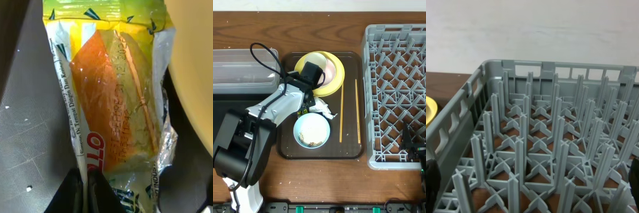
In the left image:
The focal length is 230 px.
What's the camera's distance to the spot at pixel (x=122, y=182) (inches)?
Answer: 3.5 in.
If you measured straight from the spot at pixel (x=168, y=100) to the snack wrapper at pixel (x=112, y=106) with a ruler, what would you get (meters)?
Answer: 0.022 m.
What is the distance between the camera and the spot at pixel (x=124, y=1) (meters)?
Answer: 0.075 m.
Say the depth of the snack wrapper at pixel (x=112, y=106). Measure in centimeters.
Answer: 8.1 cm.
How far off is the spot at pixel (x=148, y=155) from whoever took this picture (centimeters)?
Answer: 8.6 cm.
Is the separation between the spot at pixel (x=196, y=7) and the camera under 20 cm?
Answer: Yes.
